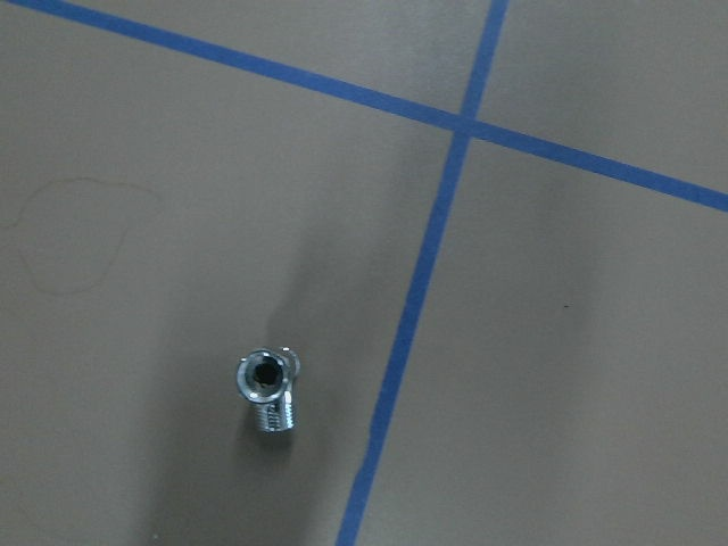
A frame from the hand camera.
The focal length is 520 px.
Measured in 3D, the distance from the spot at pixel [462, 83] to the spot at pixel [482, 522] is 25 centimetres.
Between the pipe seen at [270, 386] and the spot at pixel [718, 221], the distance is 27 centimetres.
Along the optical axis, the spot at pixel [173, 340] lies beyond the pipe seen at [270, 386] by 5 centimetres.
